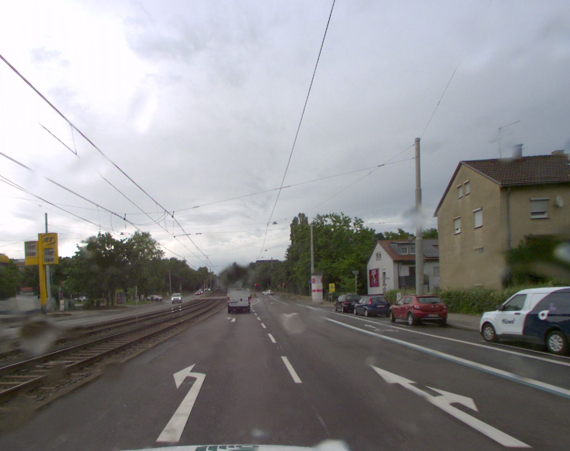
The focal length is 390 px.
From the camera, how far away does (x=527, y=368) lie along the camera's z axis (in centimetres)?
859

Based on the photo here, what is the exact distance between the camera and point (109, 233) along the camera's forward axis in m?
61.5

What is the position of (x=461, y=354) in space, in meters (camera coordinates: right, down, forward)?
(4.45, 3.31, 10.49)

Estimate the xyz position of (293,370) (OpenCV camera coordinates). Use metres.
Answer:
(0.15, 2.94, 7.80)

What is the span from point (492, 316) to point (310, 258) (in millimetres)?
52699

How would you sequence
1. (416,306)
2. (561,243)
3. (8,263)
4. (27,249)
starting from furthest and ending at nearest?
(27,249), (8,263), (561,243), (416,306)

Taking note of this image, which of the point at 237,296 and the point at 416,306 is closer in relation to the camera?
the point at 416,306

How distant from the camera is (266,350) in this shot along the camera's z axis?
10.9m

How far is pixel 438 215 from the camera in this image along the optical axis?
125 feet

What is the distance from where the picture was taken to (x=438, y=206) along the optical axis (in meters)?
37.5

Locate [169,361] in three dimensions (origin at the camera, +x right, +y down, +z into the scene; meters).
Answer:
(-2.80, 3.21, 8.79)

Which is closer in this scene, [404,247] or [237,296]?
[237,296]

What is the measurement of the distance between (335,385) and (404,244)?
51714mm

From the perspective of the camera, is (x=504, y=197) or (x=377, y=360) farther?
(x=504, y=197)

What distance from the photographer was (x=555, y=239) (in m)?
25.4

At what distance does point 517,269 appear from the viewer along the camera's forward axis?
24.2 meters

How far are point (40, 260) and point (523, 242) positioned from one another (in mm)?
38039

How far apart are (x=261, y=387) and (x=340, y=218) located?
215ft

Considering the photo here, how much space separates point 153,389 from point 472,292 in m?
24.2

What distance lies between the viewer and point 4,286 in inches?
2050

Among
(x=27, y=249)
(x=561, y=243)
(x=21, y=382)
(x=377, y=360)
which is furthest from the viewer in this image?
(x=27, y=249)

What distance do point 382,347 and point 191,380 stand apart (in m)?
6.68

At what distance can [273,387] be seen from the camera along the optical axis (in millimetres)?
6311
